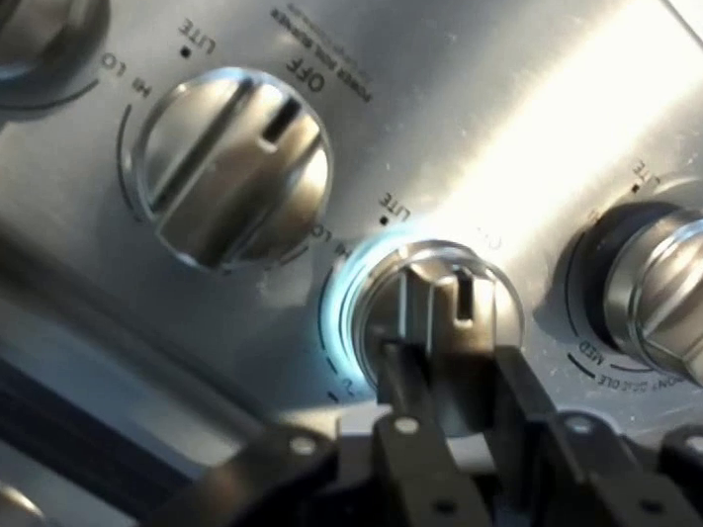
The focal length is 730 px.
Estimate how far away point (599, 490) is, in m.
0.101
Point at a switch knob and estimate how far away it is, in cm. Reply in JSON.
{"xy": [233, 163], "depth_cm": 13.7}
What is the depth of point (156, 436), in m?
0.231
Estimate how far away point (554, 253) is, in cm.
19.2
